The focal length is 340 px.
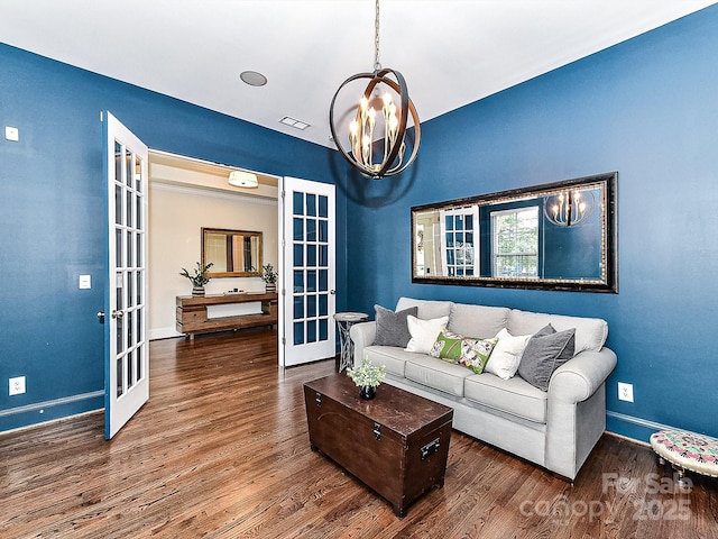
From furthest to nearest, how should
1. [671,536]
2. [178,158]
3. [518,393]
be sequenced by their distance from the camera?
[178,158] > [518,393] > [671,536]

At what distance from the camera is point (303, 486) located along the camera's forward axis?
2059 millimetres

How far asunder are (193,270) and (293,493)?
5346mm

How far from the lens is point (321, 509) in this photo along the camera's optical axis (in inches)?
73.5

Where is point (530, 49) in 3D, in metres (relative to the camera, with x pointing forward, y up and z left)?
(2.72, 1.74, -1.36)

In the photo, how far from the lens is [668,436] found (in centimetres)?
215

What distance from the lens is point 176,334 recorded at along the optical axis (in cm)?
618

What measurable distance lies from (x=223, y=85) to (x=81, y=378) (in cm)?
298

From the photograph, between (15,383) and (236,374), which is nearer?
(15,383)

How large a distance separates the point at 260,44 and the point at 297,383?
3237mm

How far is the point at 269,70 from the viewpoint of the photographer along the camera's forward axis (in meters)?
3.03

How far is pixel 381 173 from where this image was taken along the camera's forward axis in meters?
2.07

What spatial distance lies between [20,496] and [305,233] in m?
3.43

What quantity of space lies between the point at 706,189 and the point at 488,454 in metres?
2.31

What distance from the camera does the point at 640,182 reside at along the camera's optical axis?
254 centimetres

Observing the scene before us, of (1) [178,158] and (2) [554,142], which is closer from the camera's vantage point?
(2) [554,142]

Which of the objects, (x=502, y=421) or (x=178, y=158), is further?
(x=178, y=158)

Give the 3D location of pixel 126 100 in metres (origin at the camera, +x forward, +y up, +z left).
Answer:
(3.24, 1.60, 2.20)

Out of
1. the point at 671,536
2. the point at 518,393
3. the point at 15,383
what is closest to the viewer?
the point at 671,536

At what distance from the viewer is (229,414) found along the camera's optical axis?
3012 millimetres

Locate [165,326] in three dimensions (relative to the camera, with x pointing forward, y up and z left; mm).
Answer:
(6105, -1011, 3453)

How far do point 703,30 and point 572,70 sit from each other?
776 millimetres

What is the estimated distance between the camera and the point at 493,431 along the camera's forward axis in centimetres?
243
